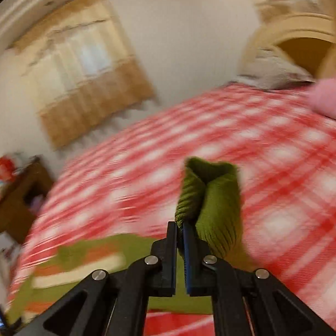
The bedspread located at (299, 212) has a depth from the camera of 23.4 cm.
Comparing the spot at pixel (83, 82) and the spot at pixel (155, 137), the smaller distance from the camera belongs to the spot at pixel (155, 137).
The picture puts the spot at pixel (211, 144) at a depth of 56.2 cm.
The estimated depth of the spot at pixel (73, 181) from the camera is 85.4 cm.
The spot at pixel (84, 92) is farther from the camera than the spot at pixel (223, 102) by 76.9 cm.
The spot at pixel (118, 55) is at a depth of 160.7 cm.
